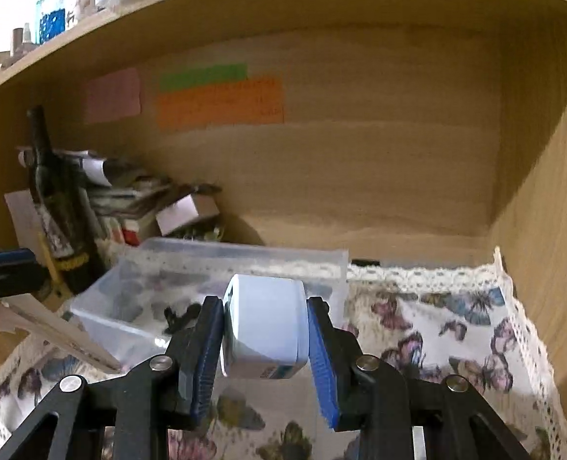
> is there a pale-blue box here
yes
